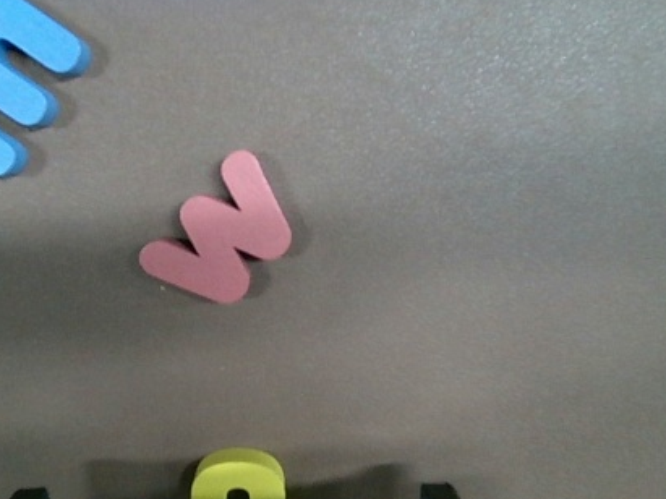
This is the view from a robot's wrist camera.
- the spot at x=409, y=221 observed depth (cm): 15.2
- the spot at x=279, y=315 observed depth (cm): 15.2
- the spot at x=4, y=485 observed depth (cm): 15.2
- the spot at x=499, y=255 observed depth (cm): 15.5
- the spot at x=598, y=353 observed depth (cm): 16.1
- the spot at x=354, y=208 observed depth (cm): 15.1
